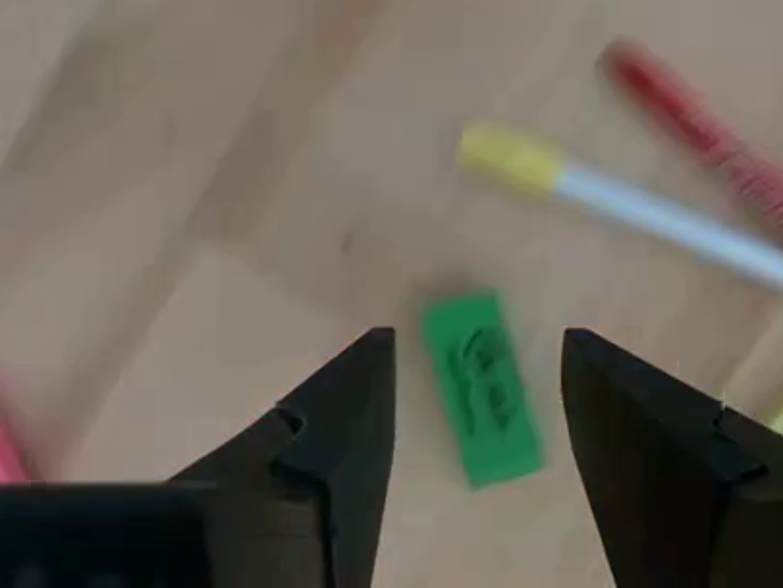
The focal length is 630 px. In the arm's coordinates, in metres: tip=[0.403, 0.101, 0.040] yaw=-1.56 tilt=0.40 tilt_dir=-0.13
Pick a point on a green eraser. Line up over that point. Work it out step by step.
Green eraser: at (467, 344)
Going straight down, the gripper lands at: (458, 327)
Offset right in the picture ≈ 0.002 m
Offset up in the picture ≈ -0.004 m
Picture right, in the arm's axes = (cos(yaw), sin(yaw)) = (cos(-1.56), sin(-1.56)) = (0.011, -1.000)
Picture up, in the arm's axes = (-sin(yaw), cos(yaw)) = (1.000, 0.011)
Move = offset right × picture right + offset up × picture up = 0.002 × (0.011, -1.000) + (-0.004) × (1.000, 0.011) = (-0.004, -0.002) m
New position = tip + move = (0.403, 0.101) + (-0.004, -0.002) = (0.399, 0.099) m
Distance to move = √((-0.004)² + (-0.002)²) = 0.004 m
Lined up before the move (within 0.02 m)? 0.004 < 0.02, so yes
